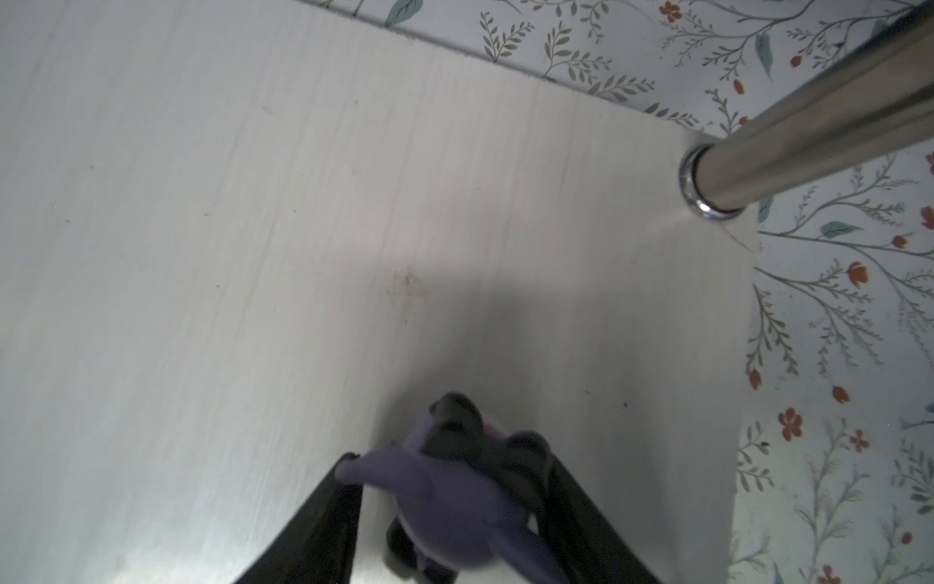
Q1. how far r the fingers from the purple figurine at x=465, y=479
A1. 2.7 centimetres

